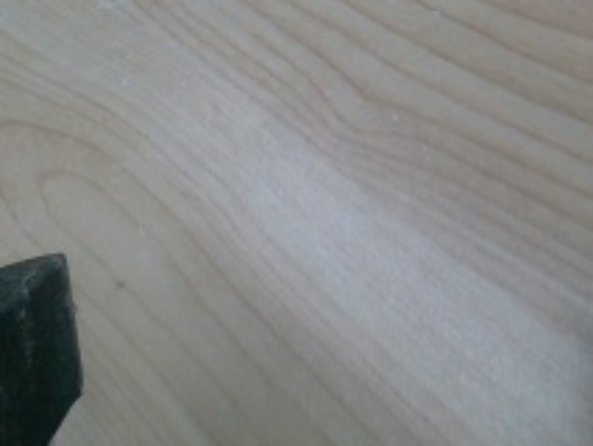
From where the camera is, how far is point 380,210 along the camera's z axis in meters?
0.125

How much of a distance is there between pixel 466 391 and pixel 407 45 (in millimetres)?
81

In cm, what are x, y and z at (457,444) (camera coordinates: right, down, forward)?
(2.8, 3.8, 10.2)

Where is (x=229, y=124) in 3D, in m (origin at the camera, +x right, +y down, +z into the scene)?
(-0.015, -0.023, 0.142)

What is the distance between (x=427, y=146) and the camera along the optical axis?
13.0 cm

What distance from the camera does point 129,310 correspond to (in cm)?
12.4

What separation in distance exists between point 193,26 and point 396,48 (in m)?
0.052

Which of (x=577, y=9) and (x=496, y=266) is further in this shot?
(x=577, y=9)

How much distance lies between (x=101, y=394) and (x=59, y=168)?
0.055 metres

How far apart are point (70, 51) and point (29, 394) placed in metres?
0.107

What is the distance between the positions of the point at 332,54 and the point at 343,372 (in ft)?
0.251

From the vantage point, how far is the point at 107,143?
0.145m

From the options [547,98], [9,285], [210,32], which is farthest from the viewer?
[210,32]

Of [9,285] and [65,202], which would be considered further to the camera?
[65,202]

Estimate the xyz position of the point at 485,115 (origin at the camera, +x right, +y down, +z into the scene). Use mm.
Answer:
(42, -23, 132)

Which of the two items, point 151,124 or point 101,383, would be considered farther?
point 151,124

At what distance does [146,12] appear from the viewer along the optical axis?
162mm

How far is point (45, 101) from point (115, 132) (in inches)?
0.89

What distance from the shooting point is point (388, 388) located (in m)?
0.109

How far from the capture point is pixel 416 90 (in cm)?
13.8

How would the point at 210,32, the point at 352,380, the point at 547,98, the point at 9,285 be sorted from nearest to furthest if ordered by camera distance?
the point at 9,285 → the point at 352,380 → the point at 547,98 → the point at 210,32

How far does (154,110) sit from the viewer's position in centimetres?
14.7

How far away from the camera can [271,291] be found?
12.1 centimetres
